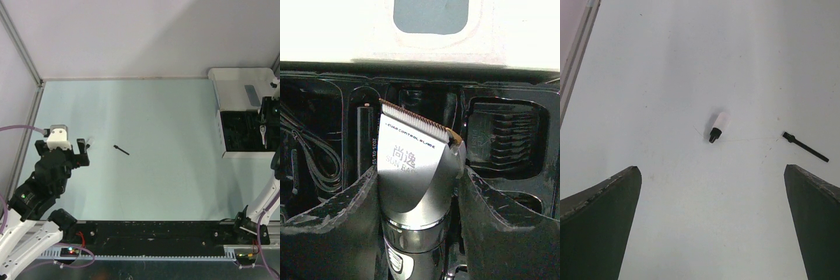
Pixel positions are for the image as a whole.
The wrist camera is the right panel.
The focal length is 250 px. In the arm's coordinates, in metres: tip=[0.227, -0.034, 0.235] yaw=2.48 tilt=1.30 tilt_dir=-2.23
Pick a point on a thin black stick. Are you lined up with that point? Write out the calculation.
Thin black stick: at (805, 146)
Where the gripper would land if lowered vertically: (719, 220)
Error right in the picture ≈ 0.138 m
Error up in the picture ≈ 0.110 m
Picture right, in the arm's axes = (cos(yaw), sin(yaw)) = (cos(2.48), sin(2.48)) = (-0.789, 0.614)
Picture up, in the arm's axes = (-sin(yaw), cos(yaw)) = (-0.614, -0.789)
Move = error right · picture right + error up · picture up = 0.138 · (-0.789, 0.614) + 0.110 · (-0.614, -0.789) = (-0.176, -0.002) m
Goal = tip + move = (0.227, -0.034) + (-0.176, -0.002) = (0.051, -0.036) m
Distance to move = √((-0.176)² + (-0.002)²) = 0.176 m
Lined up (within 0.02 m)? 0.176 ≥ 0.02, so no
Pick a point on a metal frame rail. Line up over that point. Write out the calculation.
Metal frame rail: at (561, 105)
Where the gripper would land if lowered vertically: (719, 220)
Error right in the picture ≈ -0.302 m
Error up in the picture ≈ 0.216 m
Picture right, in the arm's axes = (cos(yaw), sin(yaw)) = (cos(2.48), sin(2.48)) = (-0.789, 0.614)
Picture up, in the arm's axes = (-sin(yaw), cos(yaw)) = (-0.614, -0.789)
Move = error right · picture right + error up · picture up = -0.302 · (-0.789, 0.614) + 0.216 · (-0.614, -0.789) = (0.106, -0.356) m
Goal = tip + move = (0.227, -0.034) + (0.106, -0.356) = (0.333, -0.390) m
Distance to move = √(0.106² + (-0.356)²) = 0.371 m
Lined up before the move (within 0.02 m)? 0.371 ≥ 0.02, so no
